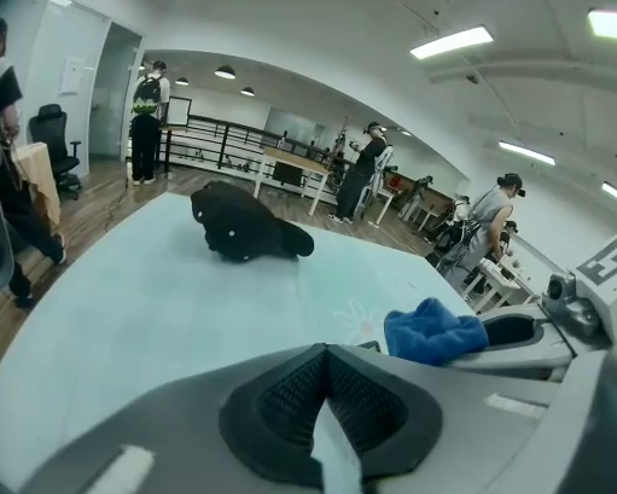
<question>closer one? the cloth @ <434, 330> / the surface at <214, 111>
Answer in a sentence.</question>
<answer>The cloth @ <434, 330> is closest.</answer>
<question>Check whether the cap @ <244, 227> lies at a greater depth than the surface at <418, 105>.</question>
<answer>no</answer>
<question>Looking at this photo, is the surface at <415, 256> farther from the camera than the surface at <222, 215>?</question>
<answer>yes</answer>
<question>camera to the surface at <406, 127> distance pls
(Unit: metres) Round it. Tell me briefly.</question>
<answer>About 3.1 m.</answer>
<question>whats closer to the camera the surface at <395, 122> or the surface at <408, 237>
Tell me briefly.</question>
<answer>The surface at <395, 122>, it seems.</answer>
